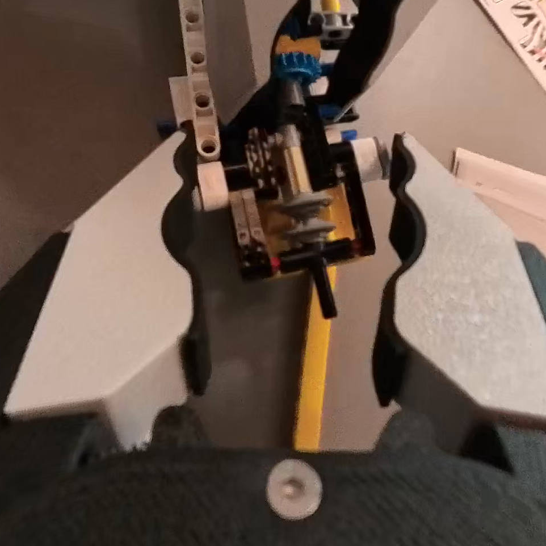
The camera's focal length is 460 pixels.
Q: How long would a straight line from point x=513, y=206 to point x=484, y=38 be, in cm? Roughly is fine. Answer in a sentence.
A: I get 9 centimeters.
Q: Which is at less depth: point x=135, y=370 or point x=513, y=206? Answer in a sentence.
A: Point x=135, y=370 is closest.
Q: depth from camera for point x=484, y=38
[cm] Roughly is fine. Answer in a sentence.
A: It's about 20 centimeters away.
Q: Estimate how far from the lens point x=495, y=325 is. [cm] Roughly is fine. Tell me briefly.
A: Depth: 7 centimeters.
Q: For this image, is the camera closer to point x=130, y=113 or not, when compared with point x=507, y=359? True or false?
A: False
Q: From this vantage point, how far off is point x=353, y=189, in cm? Roughly is fine. Tell me briefly.
A: 15 centimeters from the camera.
